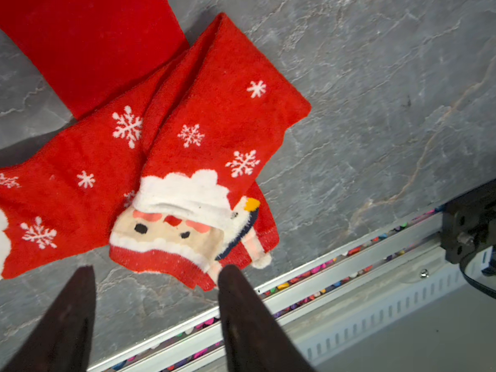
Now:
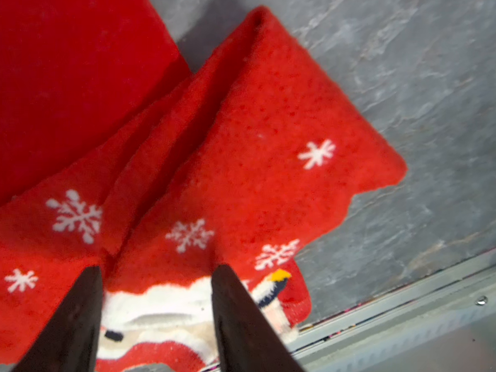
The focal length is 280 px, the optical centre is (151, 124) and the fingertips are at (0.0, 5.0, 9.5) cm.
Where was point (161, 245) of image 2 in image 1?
[175, 140]
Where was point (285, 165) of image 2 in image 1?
[240, 94]
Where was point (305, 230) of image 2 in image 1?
[258, 144]
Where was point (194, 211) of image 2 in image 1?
[193, 118]
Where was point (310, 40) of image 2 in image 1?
[253, 37]
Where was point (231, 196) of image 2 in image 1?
[213, 110]
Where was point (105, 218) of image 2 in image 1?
[143, 126]
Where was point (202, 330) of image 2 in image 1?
[200, 245]
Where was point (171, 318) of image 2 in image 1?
[179, 210]
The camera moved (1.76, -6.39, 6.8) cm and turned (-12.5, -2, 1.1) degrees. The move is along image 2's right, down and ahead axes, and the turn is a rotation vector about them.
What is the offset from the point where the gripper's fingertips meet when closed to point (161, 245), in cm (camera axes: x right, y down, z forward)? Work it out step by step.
In image 1: (175, 140)
Lens distortion: small
Corrected for the turn = (175, 140) rotated by (12.5, 2, -1.1) degrees = (185, 78)
Disparity in y = 78 − 245 = -167 px
Pixels from centre = 78 − 124 = -46 px
Depth = (focal length × move down − pixels from centre × move ahead) ÷ disparity = (280 × (-6.39) − (-46) × 6.8) ÷ (-167) = (-1789.2 − (-312.8)) ÷ (-167) = -1476.4 ÷ (-167) = 8.8 cm
Right of the camera ≈ 0.3 cm
Down from the camera ≈ 3.6 cm
From the fingertips = (right, down, depth) − fingertips = (0.3, 3.6, 8.8) − (0.0, 5.0, 9.5) = (0.3, -1.4, -0.7) cm
Is that point where the fingertips would close? maybe
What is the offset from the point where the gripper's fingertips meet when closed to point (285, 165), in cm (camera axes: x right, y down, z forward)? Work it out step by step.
In image 1: (240, 94)
Lens distortion: small
Corrected for the turn = (240, 94) rotated by (12.5, 2, -1.1) degrees = (254, 27)
Disparity in y = 27 − 165 = -138 px
Pixels from centre = 27 − 124 = -97 px
Depth = (focal length × move down − pixels from centre × move ahead) ÷ disparity = (280 × (-6.39) − (-97) × 6.8) ÷ (-138) = (-1789.2 − (-659.6)) ÷ (-138) = -1129.6 ÷ (-138) = 8.2 cm
Right of the camera = (x − centre x) × depth ÷ focal length = (285 − 151) × 8.2 ÷ 280 = 3.9 cm
Down from the camera = (y − centre y) × depth ÷ focal length = (165 − 124) × 8.2 ÷ 280 = 1.2 cm
From the fingertips = (right, down, depth) − fingertips = (3.9, 1.2, 8.2) − (0.0, 5.0, 9.5) = (3.9, -3.8, -1.3) cm
Is that point where the fingertips would close? no
